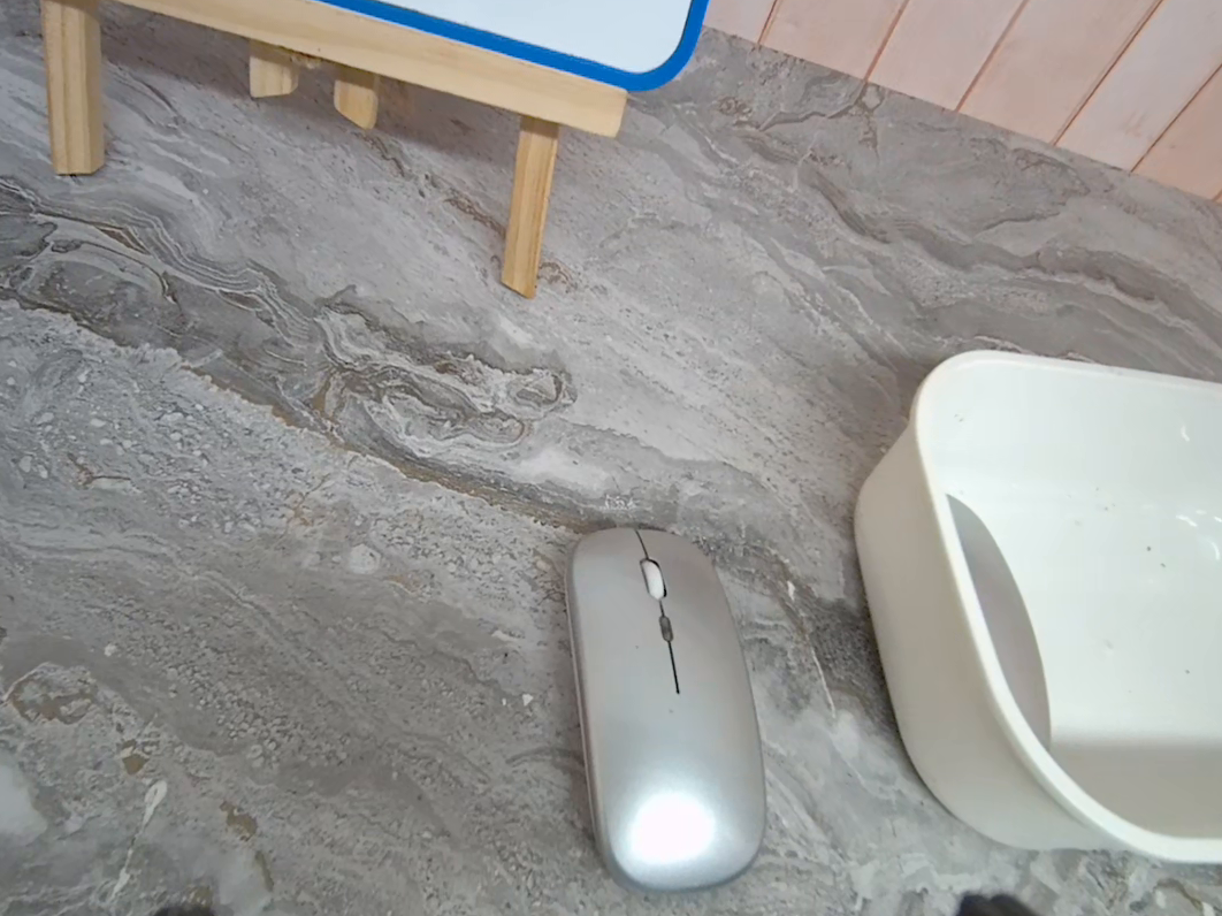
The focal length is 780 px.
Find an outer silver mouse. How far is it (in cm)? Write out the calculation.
Pixel: (662, 681)
Endpoints: (582, 718), (752, 696)
Apparent size = √((752 − 582)² + (718 − 696)²) = 171 px
True size ≈ 5.4 cm
Distance = focal length × true size ÷ apparent size = 780 × 5.4 ÷ 171 = 24.6 cm
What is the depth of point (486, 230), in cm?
34.5
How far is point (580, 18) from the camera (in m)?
0.261
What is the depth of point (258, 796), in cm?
21.7
